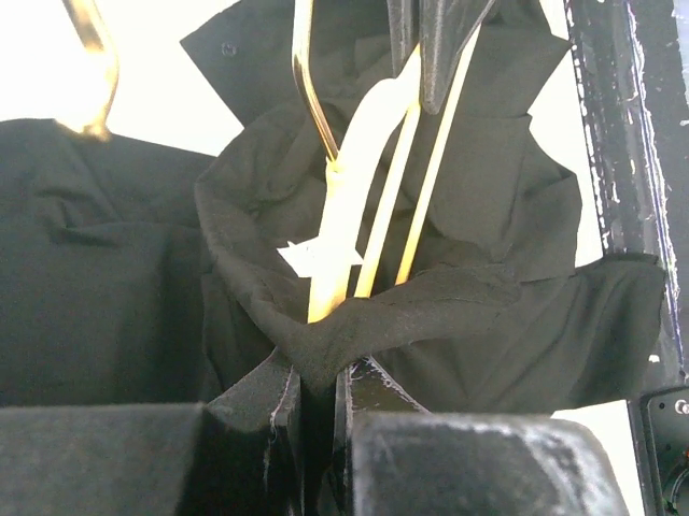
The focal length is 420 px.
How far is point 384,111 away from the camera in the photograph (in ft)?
0.412

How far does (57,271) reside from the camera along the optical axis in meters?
0.280

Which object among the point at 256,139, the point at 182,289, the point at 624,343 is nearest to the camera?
the point at 256,139

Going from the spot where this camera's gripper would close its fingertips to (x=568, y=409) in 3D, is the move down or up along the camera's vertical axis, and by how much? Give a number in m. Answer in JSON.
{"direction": "down", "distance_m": 0.104}

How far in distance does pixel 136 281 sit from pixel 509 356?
0.933ft

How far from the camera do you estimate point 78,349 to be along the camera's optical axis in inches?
10.01

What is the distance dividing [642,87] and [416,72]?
1.150 feet

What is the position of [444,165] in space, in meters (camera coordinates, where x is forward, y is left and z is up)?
(0.303, -0.068, 0.070)

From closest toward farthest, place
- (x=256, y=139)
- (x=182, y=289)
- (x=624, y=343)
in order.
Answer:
(x=256, y=139) → (x=182, y=289) → (x=624, y=343)

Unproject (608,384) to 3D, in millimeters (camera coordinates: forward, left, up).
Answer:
(352, -220, -104)

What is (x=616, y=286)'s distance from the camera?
1.209 feet

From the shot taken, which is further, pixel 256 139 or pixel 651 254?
pixel 651 254

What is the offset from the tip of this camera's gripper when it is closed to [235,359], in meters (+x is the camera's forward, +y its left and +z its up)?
(0.119, 0.065, -0.038)

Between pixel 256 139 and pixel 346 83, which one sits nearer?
pixel 256 139

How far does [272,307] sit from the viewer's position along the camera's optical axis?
0.119 m

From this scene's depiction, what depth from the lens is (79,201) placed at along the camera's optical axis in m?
0.307

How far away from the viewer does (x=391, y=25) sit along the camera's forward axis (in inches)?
6.65

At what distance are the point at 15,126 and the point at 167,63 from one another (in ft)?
0.378

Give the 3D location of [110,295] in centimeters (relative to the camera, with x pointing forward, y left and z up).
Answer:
(28.1, 16.2, -2.3)

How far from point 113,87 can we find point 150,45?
0.145 ft

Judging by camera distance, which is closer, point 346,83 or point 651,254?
point 346,83

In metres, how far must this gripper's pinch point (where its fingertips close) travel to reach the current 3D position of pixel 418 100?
0.109

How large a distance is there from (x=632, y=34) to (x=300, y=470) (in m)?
0.499

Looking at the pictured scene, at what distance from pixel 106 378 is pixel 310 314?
0.203 metres

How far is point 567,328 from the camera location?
0.356 m

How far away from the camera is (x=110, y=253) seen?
0.976 feet

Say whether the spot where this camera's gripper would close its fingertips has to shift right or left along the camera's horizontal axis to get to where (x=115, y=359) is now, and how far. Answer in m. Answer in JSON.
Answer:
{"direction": "left", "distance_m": 0.138}
